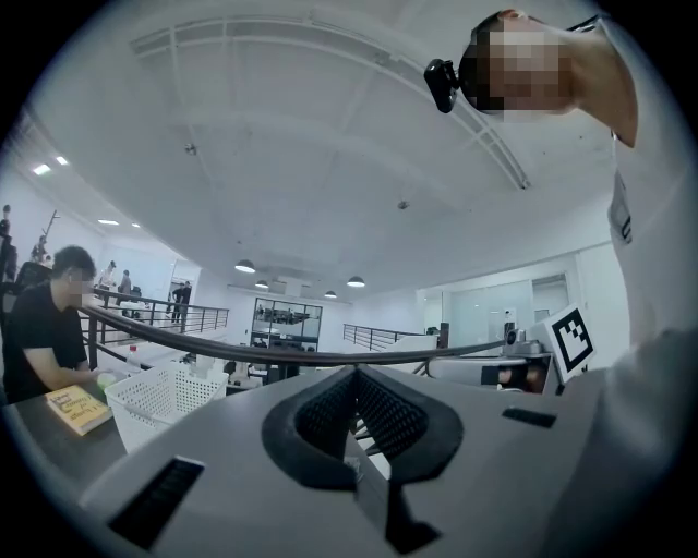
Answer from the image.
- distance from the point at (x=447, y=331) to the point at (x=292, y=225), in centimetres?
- About 423.7 centimetres
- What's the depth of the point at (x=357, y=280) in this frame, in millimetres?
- About 4432 millimetres
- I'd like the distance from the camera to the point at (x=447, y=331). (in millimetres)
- About 2961 millimetres
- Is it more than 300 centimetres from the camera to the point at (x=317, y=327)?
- Yes
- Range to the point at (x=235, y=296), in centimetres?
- About 649.2 centimetres
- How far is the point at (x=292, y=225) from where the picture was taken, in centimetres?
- About 383.3 centimetres
